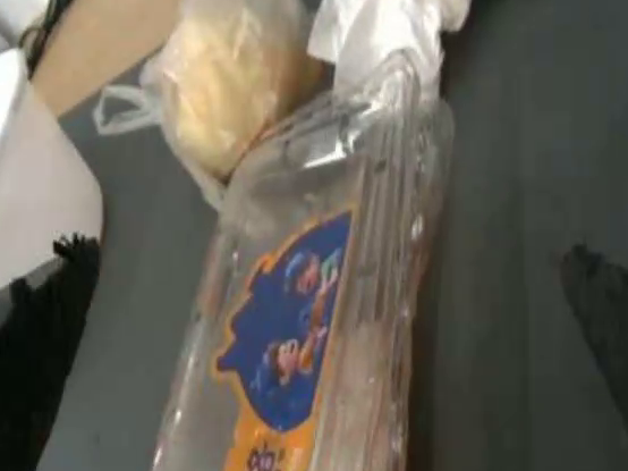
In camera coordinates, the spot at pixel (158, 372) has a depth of 280 mm.
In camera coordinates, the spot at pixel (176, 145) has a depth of 316 mm.
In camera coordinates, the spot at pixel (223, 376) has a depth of 191 mm.
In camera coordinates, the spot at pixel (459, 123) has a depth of 240 mm.
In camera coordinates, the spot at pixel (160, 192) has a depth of 357 mm.
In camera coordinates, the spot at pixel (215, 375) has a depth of 194 mm.
